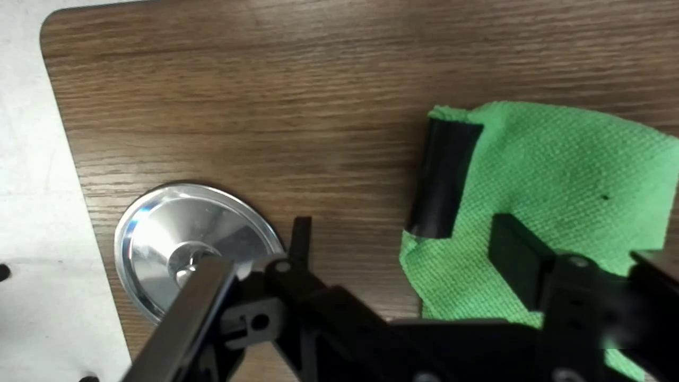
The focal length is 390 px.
### Hey, could you tell me where the stainless-steel pot lid sits relative to the gripper camera? Give me x, y, z in centimetres, with the axes defined as x right, y down, z forward.
[-8.3, 2.0, 21.5]

### Estimate the offset from the camera to the black strip in centimetres, expressed along x right, y down, z forward.
[4.5, -0.6, 16.9]

